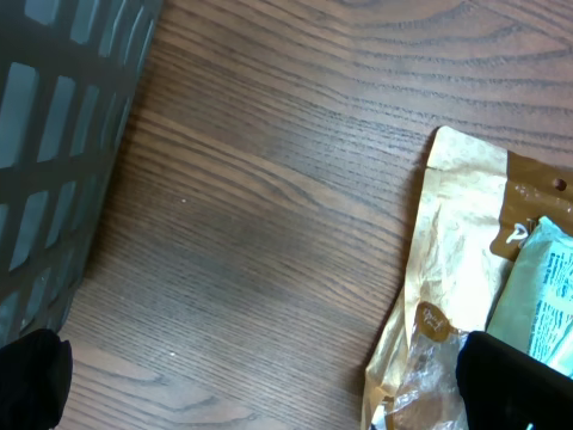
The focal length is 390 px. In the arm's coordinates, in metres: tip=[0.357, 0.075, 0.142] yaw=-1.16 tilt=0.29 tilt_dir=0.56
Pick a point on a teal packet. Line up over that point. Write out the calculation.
Teal packet: pixel (561, 312)
Spot straight below the gripper: (260, 231)
Error right in the picture ~ 0.152 m
Error up in the picture ~ -0.028 m
Picture right, in the arm's axes = (cos(yaw), sin(yaw)) = (cos(-1.16), sin(-1.16)) = (0.399, -0.917)
Picture up, in the arm's axes = (-sin(yaw), cos(yaw)) = (0.917, 0.399)
Move = error right * picture right + error up * picture up = 0.152 * (0.399, -0.917) + (-0.028) * (0.917, 0.399) = (0.035, -0.151) m
New position = tip + move = (0.357, 0.075) + (0.035, -0.151) = (0.392, -0.076) m
Distance to move = sqrt(0.035**2 + (-0.151)**2) = 0.155 m
Lined up before the move (within 0.02 m)? 0.155 >= 0.02, so no
